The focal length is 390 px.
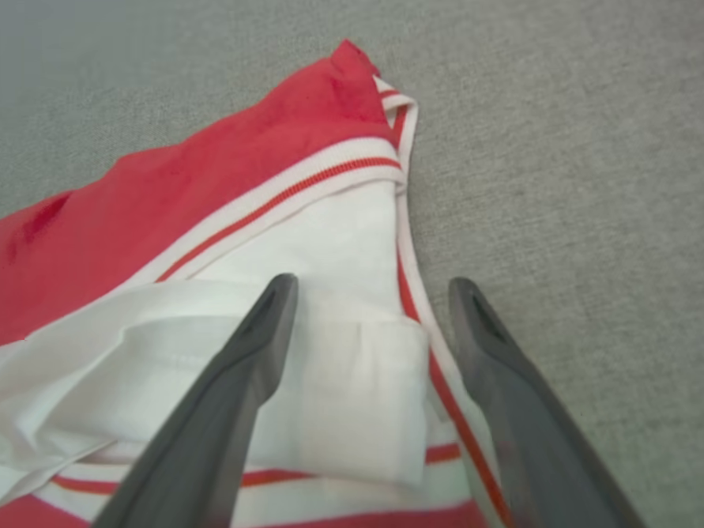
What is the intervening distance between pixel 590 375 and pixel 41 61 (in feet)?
1.138

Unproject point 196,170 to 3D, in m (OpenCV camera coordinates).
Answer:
(-0.056, -0.034, 0.143)

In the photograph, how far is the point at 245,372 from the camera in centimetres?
7.6

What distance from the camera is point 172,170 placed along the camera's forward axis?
0.480ft

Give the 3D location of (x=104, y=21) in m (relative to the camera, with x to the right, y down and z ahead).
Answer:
(-0.154, -0.151, 0.242)

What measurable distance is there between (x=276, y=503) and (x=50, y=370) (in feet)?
0.278

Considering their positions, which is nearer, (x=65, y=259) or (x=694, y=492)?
(x=694, y=492)

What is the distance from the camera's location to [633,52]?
0.116 m

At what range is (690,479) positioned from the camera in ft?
0.263

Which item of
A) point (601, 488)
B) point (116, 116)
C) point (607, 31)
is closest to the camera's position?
point (601, 488)

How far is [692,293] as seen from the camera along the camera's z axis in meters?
0.090

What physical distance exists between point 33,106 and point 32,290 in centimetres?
14.7

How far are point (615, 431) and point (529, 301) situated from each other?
37mm

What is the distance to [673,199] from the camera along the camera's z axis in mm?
98

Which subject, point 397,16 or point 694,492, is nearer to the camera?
point 694,492

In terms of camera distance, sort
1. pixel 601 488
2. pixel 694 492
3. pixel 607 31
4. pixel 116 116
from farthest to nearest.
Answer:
pixel 116 116, pixel 607 31, pixel 694 492, pixel 601 488

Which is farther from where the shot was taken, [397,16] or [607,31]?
[397,16]

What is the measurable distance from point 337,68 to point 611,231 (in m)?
0.102

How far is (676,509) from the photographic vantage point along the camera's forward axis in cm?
8.0

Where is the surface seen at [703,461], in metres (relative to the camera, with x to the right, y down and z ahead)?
(0.081, 0.045, 0.080)

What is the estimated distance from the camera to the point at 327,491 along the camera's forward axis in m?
0.095

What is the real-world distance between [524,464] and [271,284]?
6.8 centimetres

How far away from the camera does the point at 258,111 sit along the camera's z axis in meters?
0.140
